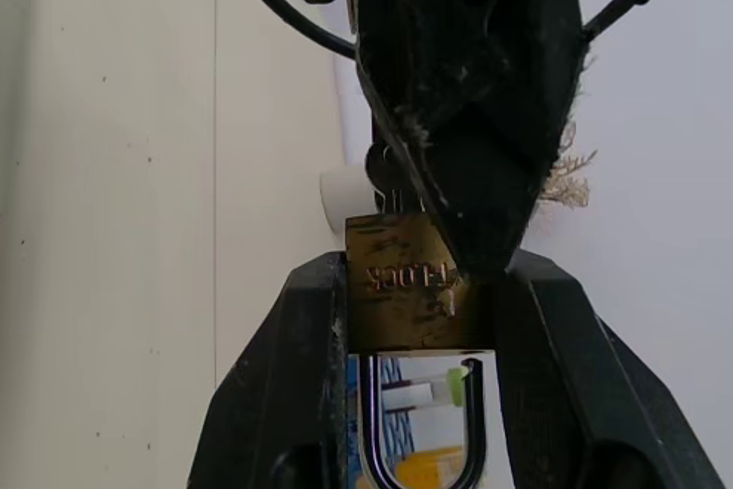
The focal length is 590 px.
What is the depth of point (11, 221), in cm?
20.3
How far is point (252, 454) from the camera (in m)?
0.06
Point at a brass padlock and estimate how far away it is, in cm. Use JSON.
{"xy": [413, 305], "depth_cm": 9.1}
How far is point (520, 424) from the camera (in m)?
0.07
